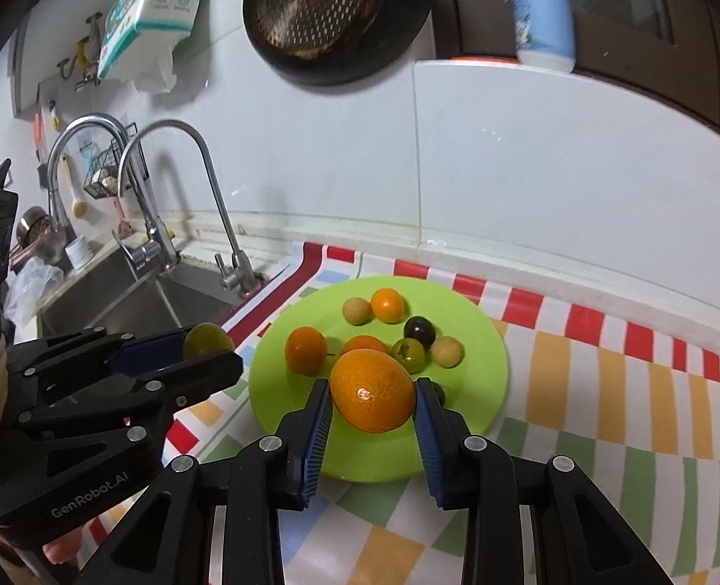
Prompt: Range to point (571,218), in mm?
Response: Around 236 mm.

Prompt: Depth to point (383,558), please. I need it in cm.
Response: 13.1 cm.

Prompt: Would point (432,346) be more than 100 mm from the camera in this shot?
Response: yes

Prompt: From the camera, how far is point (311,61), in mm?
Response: Roughly 234 mm.

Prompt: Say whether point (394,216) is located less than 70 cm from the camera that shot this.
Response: yes

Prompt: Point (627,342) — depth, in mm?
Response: About 222 mm from the camera.

